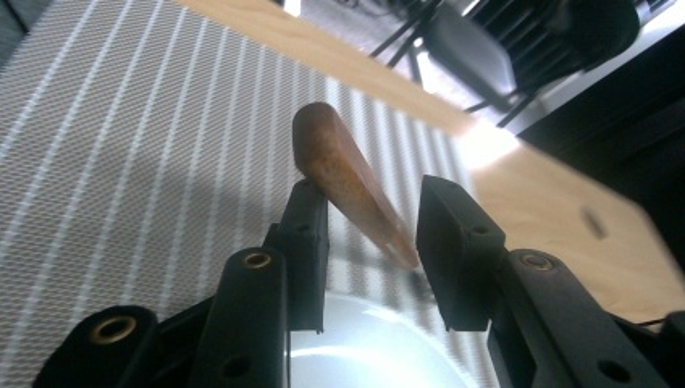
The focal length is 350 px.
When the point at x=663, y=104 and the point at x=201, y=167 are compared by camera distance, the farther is the point at x=663, y=104.
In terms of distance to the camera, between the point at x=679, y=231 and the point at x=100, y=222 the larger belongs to the point at x=679, y=231.
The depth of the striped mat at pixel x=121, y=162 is 15.0 cm.
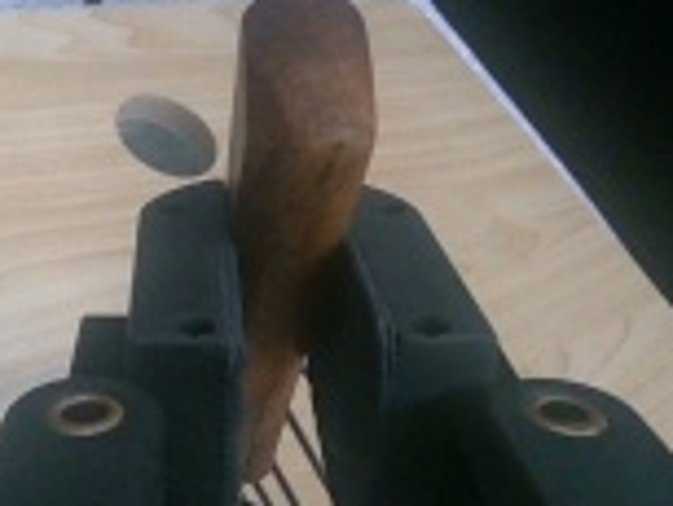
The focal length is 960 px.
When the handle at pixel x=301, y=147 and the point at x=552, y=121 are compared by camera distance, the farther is the point at x=552, y=121.
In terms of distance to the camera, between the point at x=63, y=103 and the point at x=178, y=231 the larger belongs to the point at x=63, y=103.
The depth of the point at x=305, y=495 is 34.2 cm.
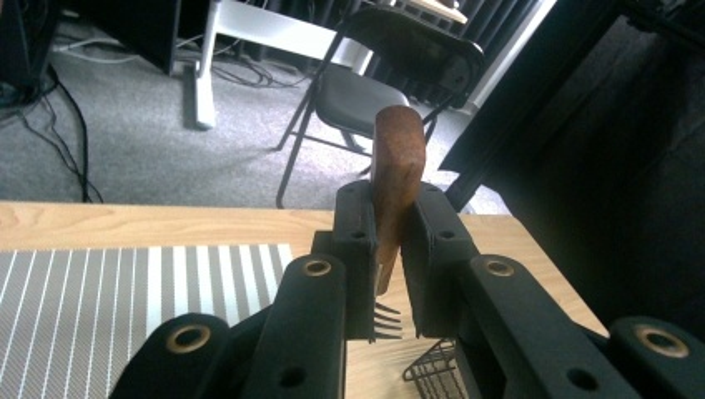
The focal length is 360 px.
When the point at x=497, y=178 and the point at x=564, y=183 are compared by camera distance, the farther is the point at x=497, y=178.
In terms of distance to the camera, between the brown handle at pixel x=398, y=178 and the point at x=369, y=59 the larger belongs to the point at x=369, y=59.
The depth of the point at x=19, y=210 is 33.8 cm.
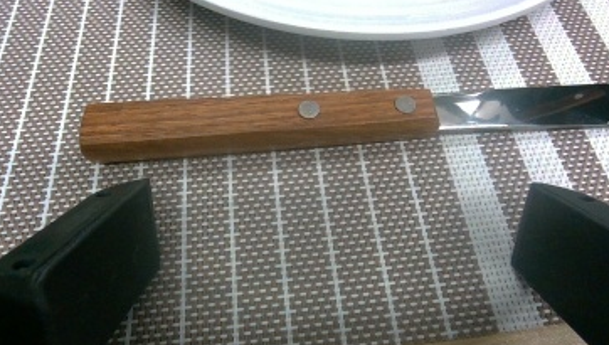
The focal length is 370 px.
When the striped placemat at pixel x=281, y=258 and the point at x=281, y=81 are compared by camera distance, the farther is the point at x=281, y=81.
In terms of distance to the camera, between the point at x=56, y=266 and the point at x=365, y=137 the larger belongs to the point at x=365, y=137.
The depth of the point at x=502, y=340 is 8.7 cm.
